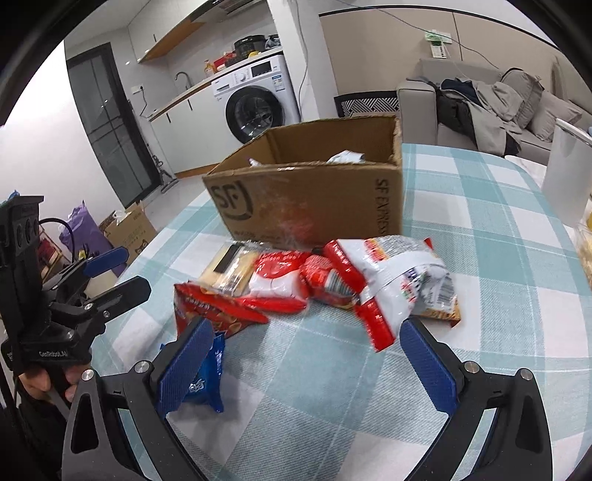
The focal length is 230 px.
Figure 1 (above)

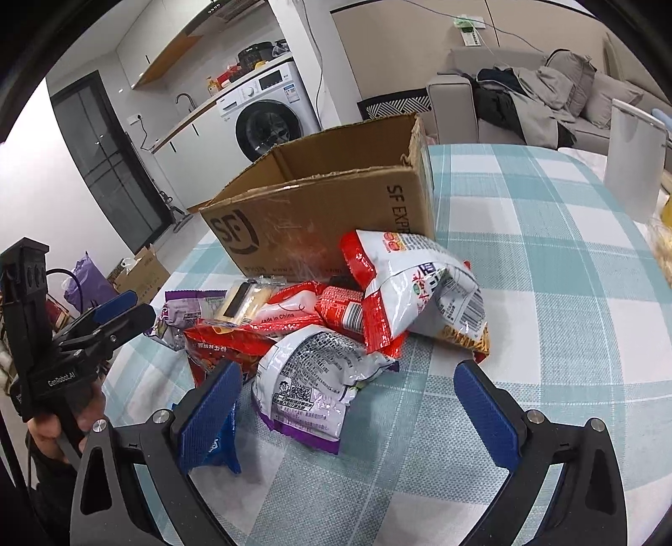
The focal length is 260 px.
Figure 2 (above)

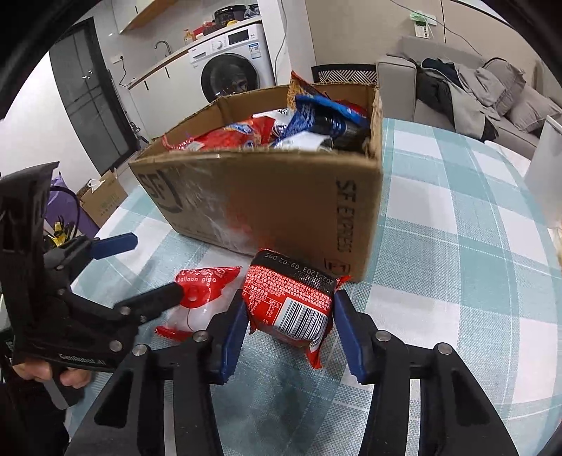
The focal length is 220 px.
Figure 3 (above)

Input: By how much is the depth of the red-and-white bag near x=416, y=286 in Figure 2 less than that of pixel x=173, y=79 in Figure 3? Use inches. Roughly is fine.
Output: 52
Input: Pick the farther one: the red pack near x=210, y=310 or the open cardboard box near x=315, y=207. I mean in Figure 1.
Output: open cardboard box
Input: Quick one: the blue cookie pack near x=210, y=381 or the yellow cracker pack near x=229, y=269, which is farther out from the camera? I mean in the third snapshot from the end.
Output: yellow cracker pack
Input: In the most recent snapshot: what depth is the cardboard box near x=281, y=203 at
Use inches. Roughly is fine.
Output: 5
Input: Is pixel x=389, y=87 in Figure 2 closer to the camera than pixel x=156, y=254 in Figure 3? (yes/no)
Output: No.
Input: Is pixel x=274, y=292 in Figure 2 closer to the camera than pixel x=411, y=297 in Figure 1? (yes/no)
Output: No.
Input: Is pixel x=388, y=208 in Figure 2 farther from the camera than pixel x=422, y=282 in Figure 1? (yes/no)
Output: Yes.
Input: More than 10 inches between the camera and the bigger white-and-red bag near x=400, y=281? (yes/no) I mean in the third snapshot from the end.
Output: No.
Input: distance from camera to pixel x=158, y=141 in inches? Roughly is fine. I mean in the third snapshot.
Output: 7
